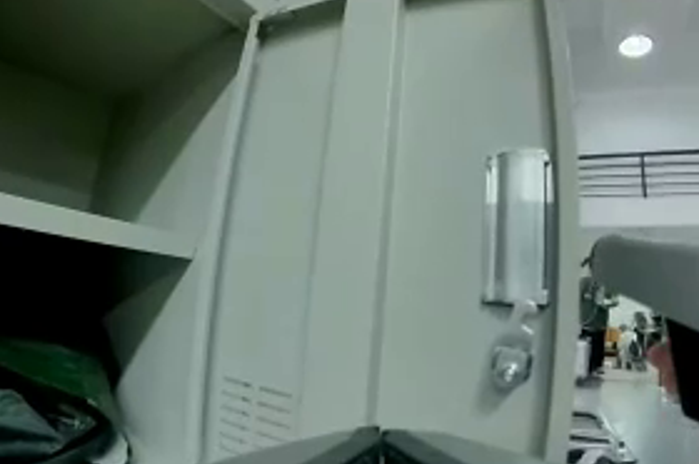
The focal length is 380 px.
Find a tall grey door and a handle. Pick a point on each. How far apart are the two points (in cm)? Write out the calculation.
Tall grey door: at (455, 220), depth ≈ 22.1 cm
Handle: at (518, 235), depth ≈ 20.2 cm
Offset across the image ≈ 3.3 cm
Depth offset = 22.1 − 20.2 = 1.9 cm
Total distance = √(offset across the image² + depth offset²) = √(3.3² + 1.9²) = 3.8 cm
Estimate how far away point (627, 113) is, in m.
5.234
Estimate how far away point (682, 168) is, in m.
4.659
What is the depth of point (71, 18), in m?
0.323
